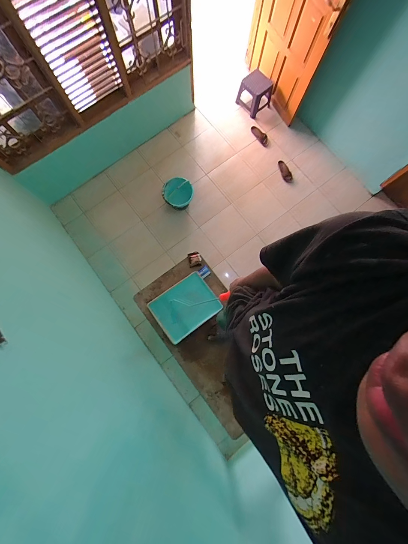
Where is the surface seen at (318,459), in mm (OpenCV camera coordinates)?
(121, 199, 258)

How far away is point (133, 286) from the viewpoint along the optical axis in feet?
7.507

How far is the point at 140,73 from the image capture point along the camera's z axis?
6.863ft

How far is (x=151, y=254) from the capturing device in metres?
2.350

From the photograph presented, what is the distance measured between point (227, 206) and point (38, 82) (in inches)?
65.00

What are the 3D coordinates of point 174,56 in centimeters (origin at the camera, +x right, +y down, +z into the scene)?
(-26.5, -192.1, 216.6)

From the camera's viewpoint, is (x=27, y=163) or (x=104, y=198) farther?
(x=104, y=198)

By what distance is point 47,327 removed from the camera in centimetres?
143.7

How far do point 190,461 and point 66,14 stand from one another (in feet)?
10.698

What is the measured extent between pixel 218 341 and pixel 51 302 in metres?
1.097

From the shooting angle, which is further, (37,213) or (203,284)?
(37,213)

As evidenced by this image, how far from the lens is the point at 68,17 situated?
73.04 inches

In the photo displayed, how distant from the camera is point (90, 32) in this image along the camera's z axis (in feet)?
6.468

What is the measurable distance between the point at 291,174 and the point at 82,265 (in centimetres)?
222.8

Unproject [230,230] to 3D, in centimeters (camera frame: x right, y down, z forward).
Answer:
(26.2, -41.0, 241.4)

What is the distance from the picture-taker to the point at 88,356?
5.082ft

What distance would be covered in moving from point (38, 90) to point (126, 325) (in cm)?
179.8

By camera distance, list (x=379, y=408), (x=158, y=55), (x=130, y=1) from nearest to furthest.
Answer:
(x=379, y=408) < (x=130, y=1) < (x=158, y=55)

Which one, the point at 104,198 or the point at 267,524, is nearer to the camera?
the point at 267,524

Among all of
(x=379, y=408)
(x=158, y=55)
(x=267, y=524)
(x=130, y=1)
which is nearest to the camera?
(x=379, y=408)

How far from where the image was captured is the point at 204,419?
2.031 meters

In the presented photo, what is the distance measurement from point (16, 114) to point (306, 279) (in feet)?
7.803

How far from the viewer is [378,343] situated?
0.341 m
